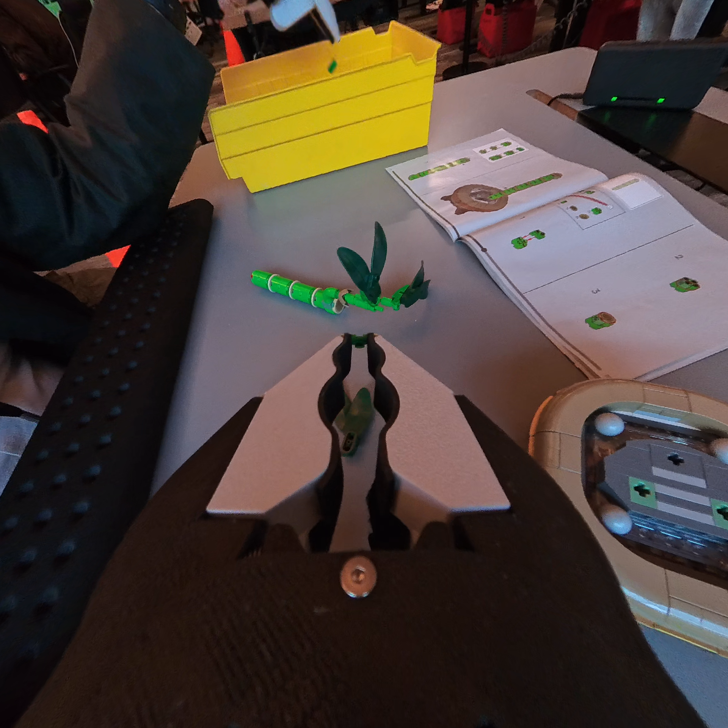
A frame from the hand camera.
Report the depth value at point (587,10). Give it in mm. 2052 mm.
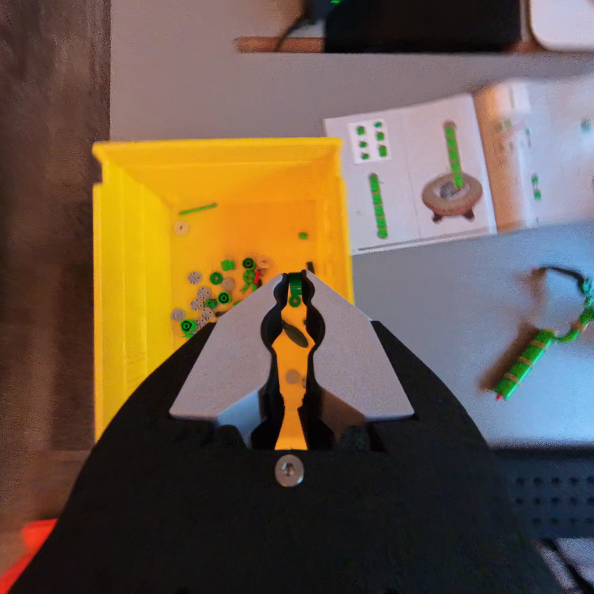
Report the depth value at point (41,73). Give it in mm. 1026 mm.
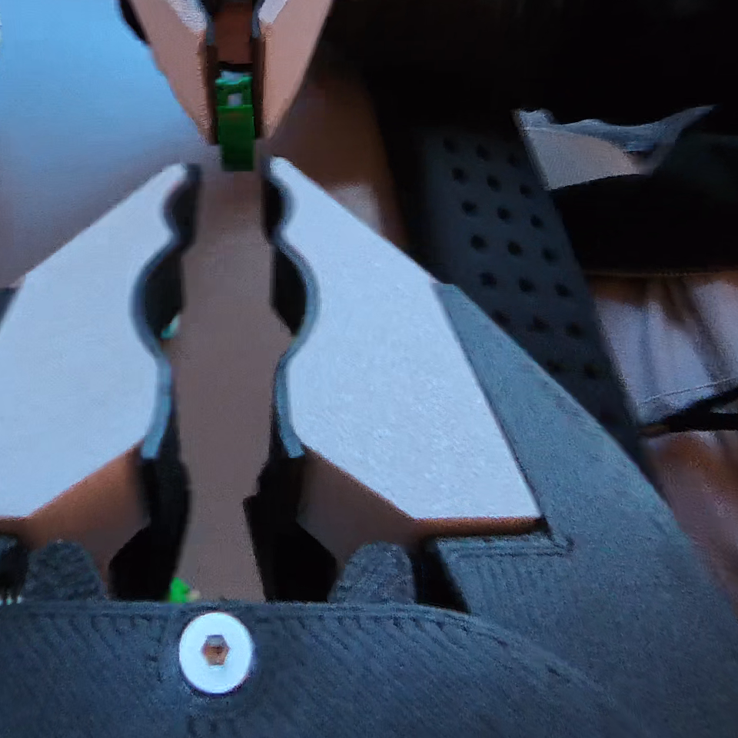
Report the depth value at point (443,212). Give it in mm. 329 mm.
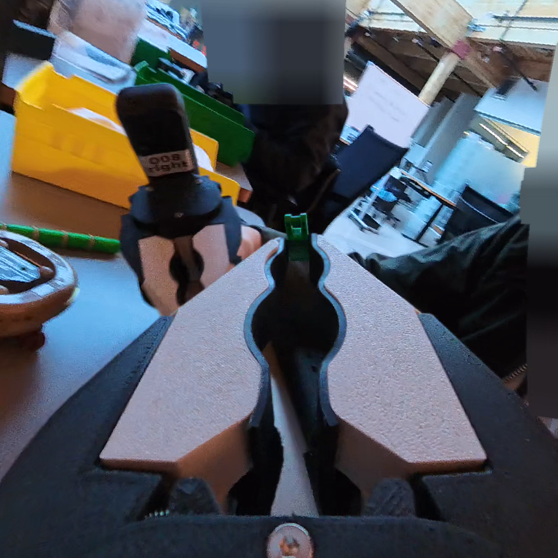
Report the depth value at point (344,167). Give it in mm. 1500 mm.
